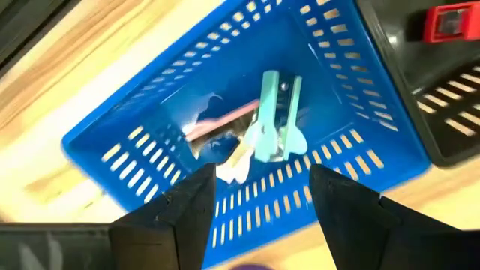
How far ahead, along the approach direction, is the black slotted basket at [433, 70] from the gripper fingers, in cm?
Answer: About 5.4 centimeters
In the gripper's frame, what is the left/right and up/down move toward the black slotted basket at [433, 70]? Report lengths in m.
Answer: Right by 0.106 meters, up by 0.044 meters
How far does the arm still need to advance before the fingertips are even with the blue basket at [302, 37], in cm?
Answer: About 6.1 centimeters
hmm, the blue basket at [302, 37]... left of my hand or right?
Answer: Right
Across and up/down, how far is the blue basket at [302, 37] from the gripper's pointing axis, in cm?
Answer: Right by 2.6 centimeters, up by 6.3 centimeters
